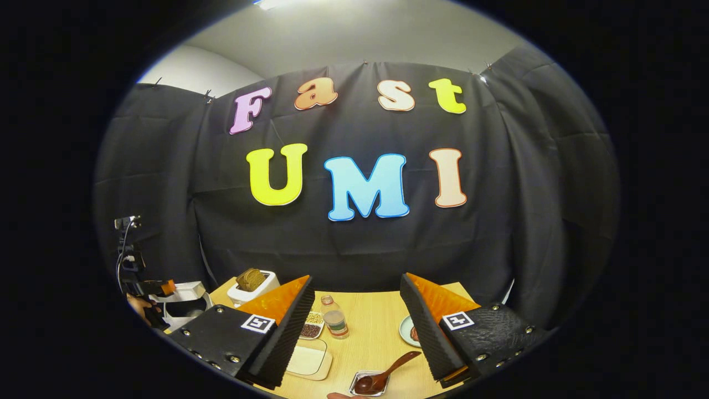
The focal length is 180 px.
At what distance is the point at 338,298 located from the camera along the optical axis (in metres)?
0.635

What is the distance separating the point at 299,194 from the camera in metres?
0.769

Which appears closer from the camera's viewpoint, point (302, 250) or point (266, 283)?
point (266, 283)

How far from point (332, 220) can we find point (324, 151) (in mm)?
356

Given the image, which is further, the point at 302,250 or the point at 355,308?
the point at 302,250

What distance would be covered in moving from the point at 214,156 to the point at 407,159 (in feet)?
3.350

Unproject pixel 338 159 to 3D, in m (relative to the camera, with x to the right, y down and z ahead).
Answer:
(-0.077, -0.217, 0.759)

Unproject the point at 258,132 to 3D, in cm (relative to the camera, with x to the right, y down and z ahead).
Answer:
(-51.4, -42.2, 76.5)

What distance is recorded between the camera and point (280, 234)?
30.55 inches

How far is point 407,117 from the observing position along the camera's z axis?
0.744m

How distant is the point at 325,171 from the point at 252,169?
0.385 meters

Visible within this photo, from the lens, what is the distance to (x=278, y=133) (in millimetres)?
769

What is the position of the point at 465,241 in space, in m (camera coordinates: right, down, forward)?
(0.512, 0.208, 0.709)

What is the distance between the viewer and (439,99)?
28.91 inches

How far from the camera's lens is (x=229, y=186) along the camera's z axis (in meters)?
0.761

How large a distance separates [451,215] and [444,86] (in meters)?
0.847

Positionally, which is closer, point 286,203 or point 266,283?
point 266,283

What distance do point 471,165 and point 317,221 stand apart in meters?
0.791

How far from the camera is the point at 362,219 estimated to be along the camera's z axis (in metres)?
0.752

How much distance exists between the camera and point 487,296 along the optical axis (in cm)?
64.1

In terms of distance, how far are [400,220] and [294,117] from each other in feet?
2.498
